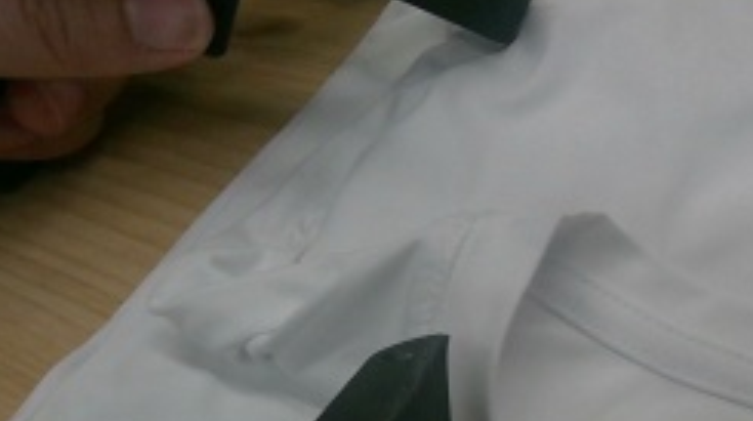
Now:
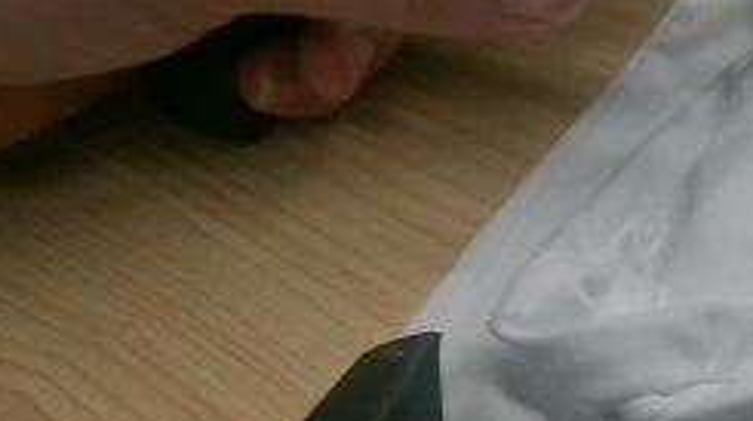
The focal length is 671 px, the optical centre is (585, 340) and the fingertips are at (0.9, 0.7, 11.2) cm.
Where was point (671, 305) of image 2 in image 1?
[310, 265]
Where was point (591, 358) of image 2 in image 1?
[210, 310]
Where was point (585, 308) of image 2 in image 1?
[211, 276]
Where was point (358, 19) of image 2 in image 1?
[17, 73]
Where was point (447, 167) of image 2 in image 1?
[171, 187]
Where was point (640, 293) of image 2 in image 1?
[289, 260]
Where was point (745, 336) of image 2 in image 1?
[353, 278]
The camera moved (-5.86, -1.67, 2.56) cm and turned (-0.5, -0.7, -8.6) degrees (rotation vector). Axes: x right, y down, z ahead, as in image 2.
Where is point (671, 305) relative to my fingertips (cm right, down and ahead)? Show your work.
In image 1: (310, 265)
Lens distortion: small
Corrected for the turn = (310, 265) rotated by (0.5, 0.7, 8.6) degrees = (334, 220)
Disparity in x = 334 - 671 = -337 px
Pixels from centre = 334 - 585 = -251 px
Depth = (focal length * move right - pixels from centre * move ahead) / disparity = (671 * (-5.86) - (-251) * 2.56) / (-337) = (-3932.06 - (-642.56)) / (-337) = -3289.5 / (-337) = 9.8 cm
Right of the camera = (x - centre x) * depth / focal length = (671 - 585) * 9.8 / 671 = 1.3 cm
Down from the camera = (y - centre y) * depth / focal length = (305 - 340) * 9.8 / 671 = -0.5 cm
Offset = (right, down, depth) - fingertips = (1.3, -0.5, 9.8) - (0.9, 0.7, 11.2) = (0.4, -1.2, -1.4) cm
Between the fingers? maybe
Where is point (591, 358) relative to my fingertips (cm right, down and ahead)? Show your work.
In image 1: (210, 310)
Lens distortion: small
Corrected for the turn = (210, 310) rotated by (0.5, 0.7, 8.6) degrees = (229, 250)
Disparity in x = 229 - 591 = -362 px
Pixels from centre = 229 - 585 = -356 px
Depth = (focal length * move right - pixels from centre * move ahead) / disparity = (671 * (-5.86) - (-356) * 2.56) / (-362) = (-3932.06 - (-911.36)) / (-362) = -3020.7 / (-362) = 8.3 cm
Right of the camera = (x - centre x) * depth / focal length = (591 - 585) * 8.3 / 671 = 0.1 cm
Down from the camera = (y - centre y) * depth / focal length = (358 - 340) * 8.3 / 671 = 0.2 cm
Offset = (right, down, depth) - fingertips = (0.1, 0.2, 8.3) - (0.9, 0.7, 11.2) = (-0.8, -0.5, -2.9) cm
Between the fingers? maybe
